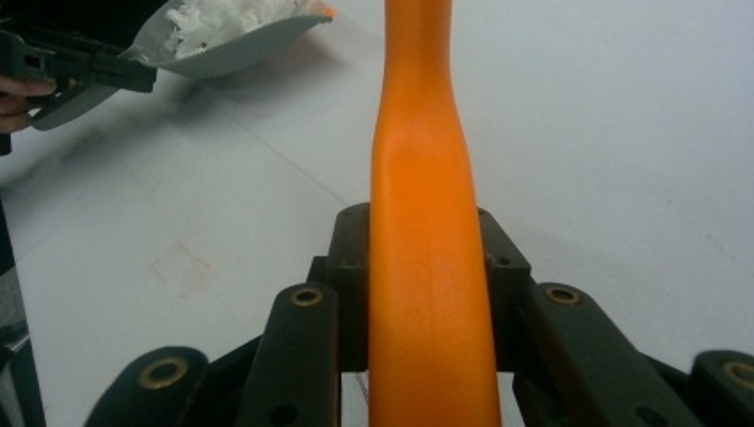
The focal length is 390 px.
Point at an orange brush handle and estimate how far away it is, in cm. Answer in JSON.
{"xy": [433, 378], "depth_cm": 6.5}
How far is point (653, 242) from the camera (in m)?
0.175
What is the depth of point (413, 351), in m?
0.068
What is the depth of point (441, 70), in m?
0.097
